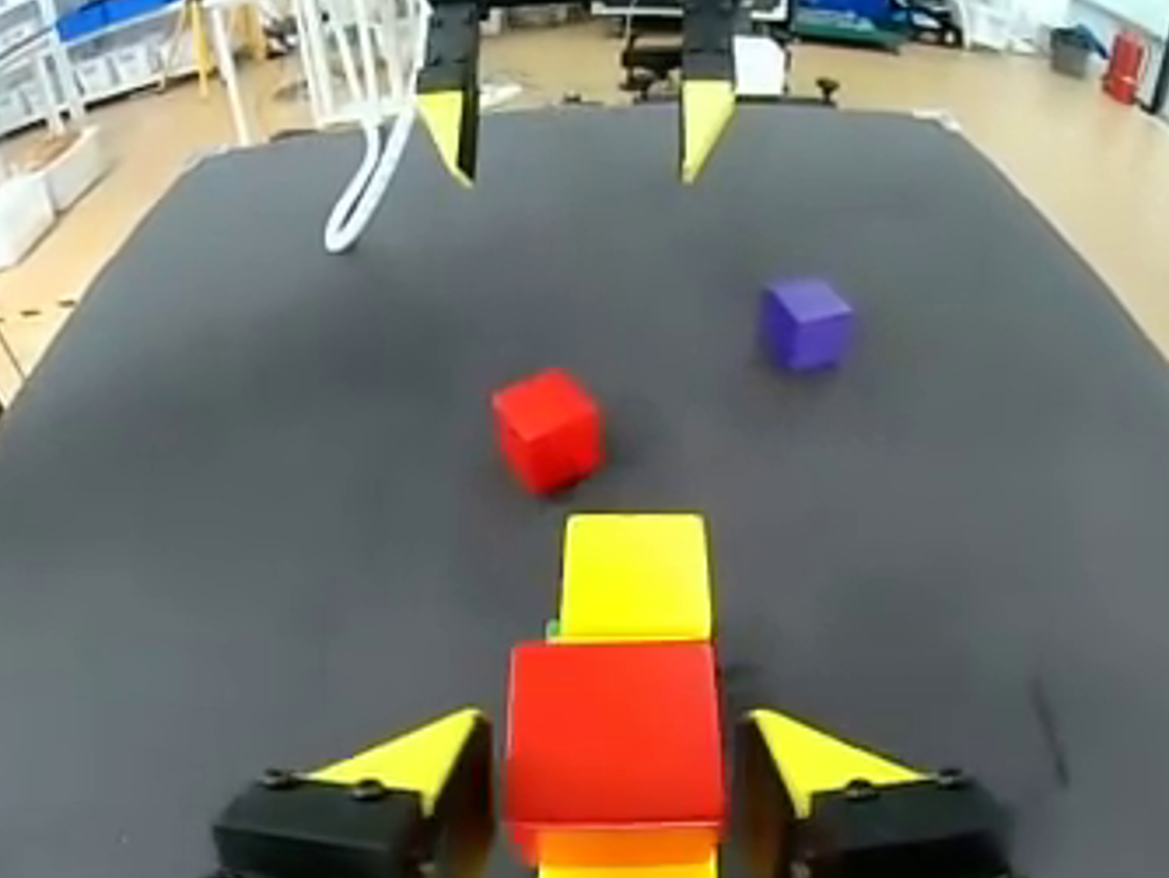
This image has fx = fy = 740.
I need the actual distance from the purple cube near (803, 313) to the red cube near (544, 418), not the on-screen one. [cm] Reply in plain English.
A straight line from the purple cube near (803, 313) to the red cube near (544, 418) would be 12.6 cm long.
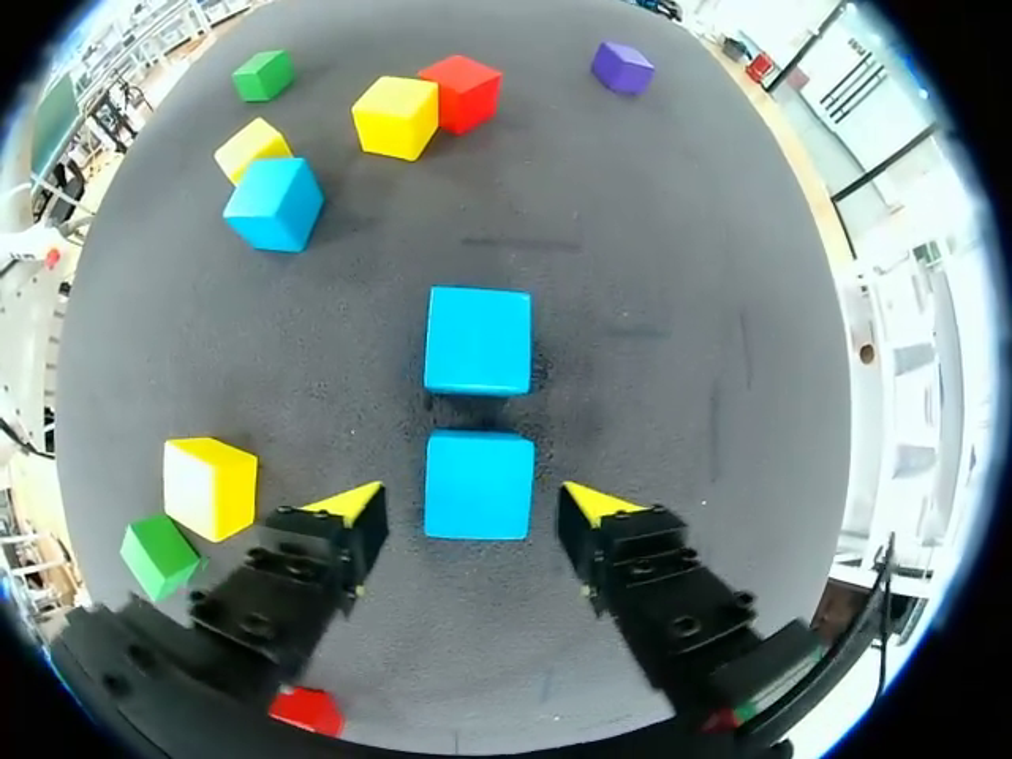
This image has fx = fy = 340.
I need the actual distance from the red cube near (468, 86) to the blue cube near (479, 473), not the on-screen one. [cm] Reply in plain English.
A straight line from the red cube near (468, 86) to the blue cube near (479, 473) would be 15.9 cm long.
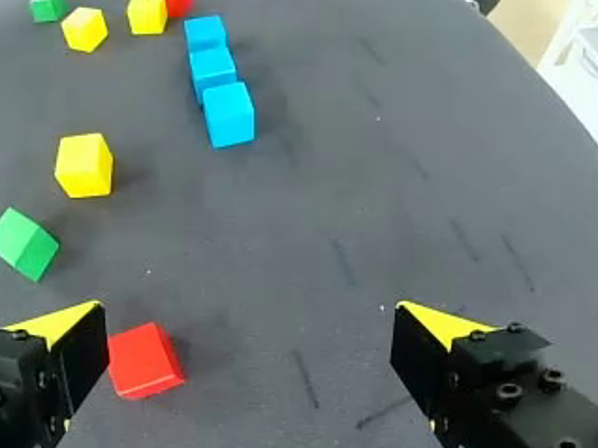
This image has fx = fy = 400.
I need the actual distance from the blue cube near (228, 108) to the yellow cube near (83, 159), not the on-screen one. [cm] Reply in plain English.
A straight line from the blue cube near (228, 108) to the yellow cube near (83, 159) would be 9.9 cm long.
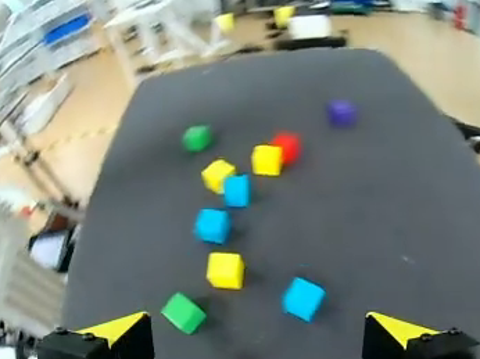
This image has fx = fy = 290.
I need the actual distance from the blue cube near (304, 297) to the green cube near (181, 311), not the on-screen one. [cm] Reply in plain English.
A straight line from the blue cube near (304, 297) to the green cube near (181, 311) would be 12.7 cm long.
